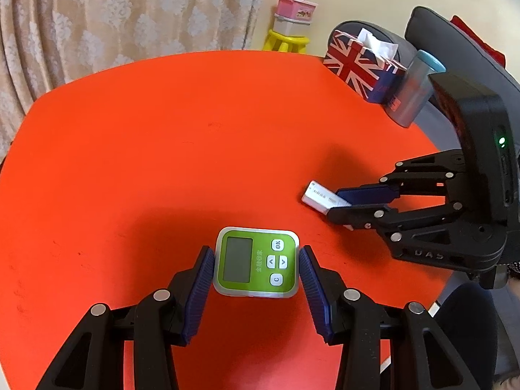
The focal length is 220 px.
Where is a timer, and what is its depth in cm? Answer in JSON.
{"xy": [256, 267], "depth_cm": 11.8}
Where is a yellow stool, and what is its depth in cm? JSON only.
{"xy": [286, 43], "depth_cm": 122.0}
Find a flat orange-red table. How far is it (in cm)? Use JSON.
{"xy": [128, 170], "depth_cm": 18.6}
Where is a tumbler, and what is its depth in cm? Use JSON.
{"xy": [413, 92], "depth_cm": 29.8}
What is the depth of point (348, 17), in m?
1.010
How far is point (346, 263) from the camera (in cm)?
17.6
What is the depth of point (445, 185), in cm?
12.8
